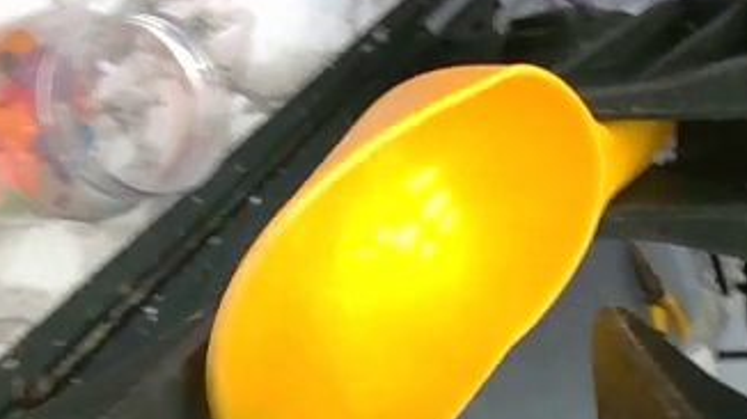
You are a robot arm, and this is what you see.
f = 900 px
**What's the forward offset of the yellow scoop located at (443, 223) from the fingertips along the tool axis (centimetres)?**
3 centimetres

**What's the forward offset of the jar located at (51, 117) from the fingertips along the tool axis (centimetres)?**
11 centimetres

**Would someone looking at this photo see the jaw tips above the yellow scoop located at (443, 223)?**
No

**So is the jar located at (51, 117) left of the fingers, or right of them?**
Left

